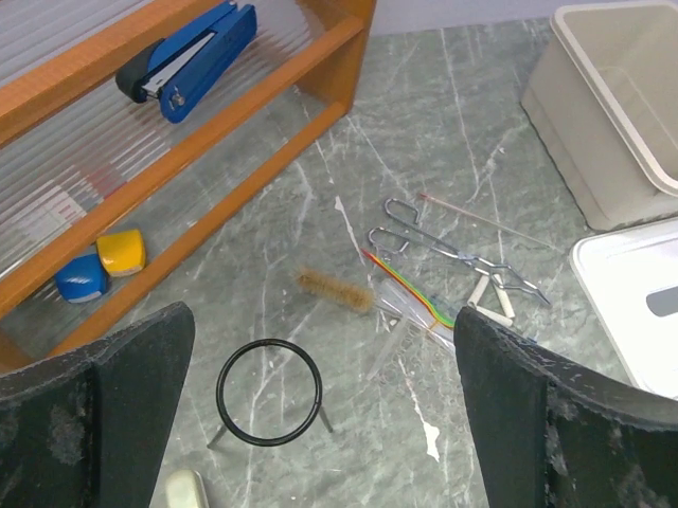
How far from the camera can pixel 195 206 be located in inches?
21.67

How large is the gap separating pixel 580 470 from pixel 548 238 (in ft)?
1.92

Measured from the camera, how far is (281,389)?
47.6 cm

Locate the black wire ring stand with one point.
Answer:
(222, 394)

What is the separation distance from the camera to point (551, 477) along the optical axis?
0.08 metres

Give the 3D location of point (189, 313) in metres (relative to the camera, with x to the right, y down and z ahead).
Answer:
(-0.048, 0.019, 0.146)

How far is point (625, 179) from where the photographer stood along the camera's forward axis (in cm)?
53.0

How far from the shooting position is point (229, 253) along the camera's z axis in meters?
0.53

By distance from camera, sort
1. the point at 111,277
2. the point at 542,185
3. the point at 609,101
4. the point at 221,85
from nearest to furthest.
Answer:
the point at 221,85 < the point at 111,277 < the point at 609,101 < the point at 542,185

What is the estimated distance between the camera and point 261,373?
0.48 meters

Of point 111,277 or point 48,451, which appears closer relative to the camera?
point 48,451

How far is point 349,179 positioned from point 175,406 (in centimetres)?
49.1

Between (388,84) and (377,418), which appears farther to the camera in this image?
(388,84)

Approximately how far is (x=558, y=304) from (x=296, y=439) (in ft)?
1.16

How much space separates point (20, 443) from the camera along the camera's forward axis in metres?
0.07

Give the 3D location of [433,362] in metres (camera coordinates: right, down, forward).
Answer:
(0.106, 0.121, 0.510)

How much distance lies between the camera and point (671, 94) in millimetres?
648

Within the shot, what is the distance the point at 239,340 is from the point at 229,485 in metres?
0.14
